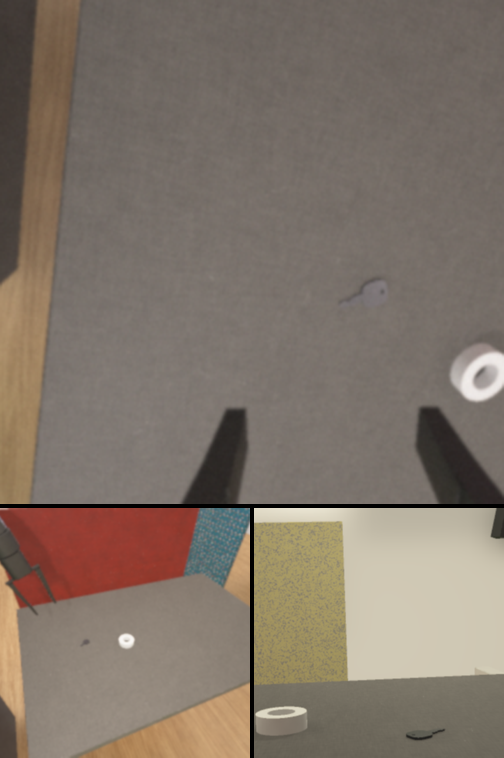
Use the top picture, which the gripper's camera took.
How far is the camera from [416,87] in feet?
0.983

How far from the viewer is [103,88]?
276 millimetres

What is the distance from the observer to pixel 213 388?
0.349 metres

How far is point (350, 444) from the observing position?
39.2cm

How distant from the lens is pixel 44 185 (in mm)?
1152

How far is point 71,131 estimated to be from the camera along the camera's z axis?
28.0 centimetres

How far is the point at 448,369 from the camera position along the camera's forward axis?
1.260 feet

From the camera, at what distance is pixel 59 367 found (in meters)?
0.324
